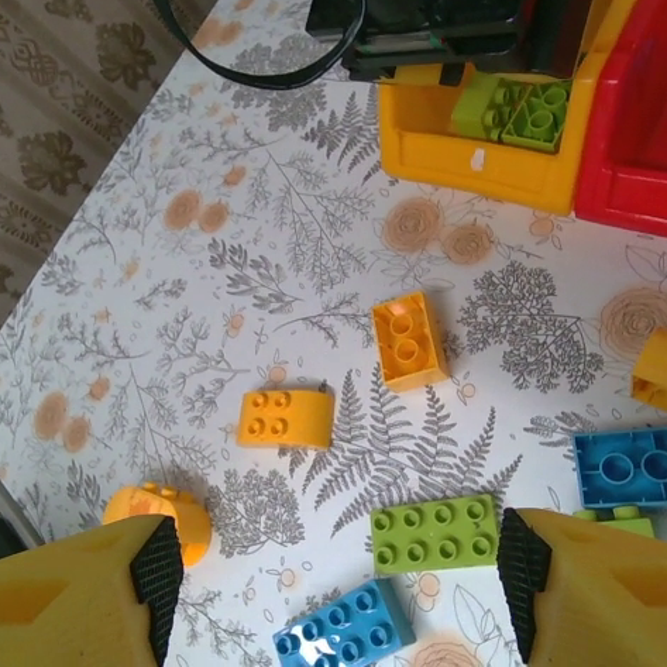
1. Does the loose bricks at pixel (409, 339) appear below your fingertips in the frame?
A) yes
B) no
B
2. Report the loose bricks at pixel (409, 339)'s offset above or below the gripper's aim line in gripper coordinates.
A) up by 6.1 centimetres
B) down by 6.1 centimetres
B
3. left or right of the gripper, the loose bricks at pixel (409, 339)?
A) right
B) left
A
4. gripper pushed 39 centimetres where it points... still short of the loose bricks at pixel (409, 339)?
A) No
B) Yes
A
